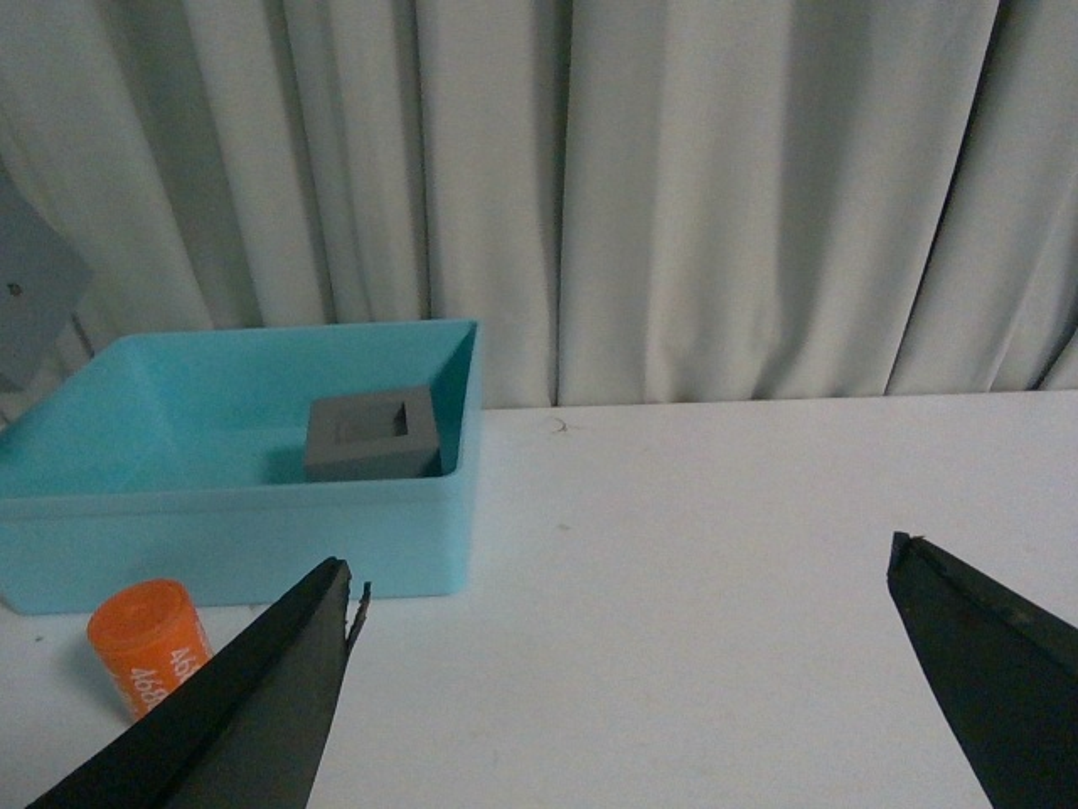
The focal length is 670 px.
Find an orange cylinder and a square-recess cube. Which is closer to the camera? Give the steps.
Orange cylinder: pixel (149, 644), depth ~ 32.2 cm
Square-recess cube: pixel (374, 432), depth ~ 49.5 cm
Comparison: 32.2 < 49.5
Closer to the camera: orange cylinder
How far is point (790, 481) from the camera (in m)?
0.552
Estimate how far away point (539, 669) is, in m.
0.400
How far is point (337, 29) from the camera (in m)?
0.460
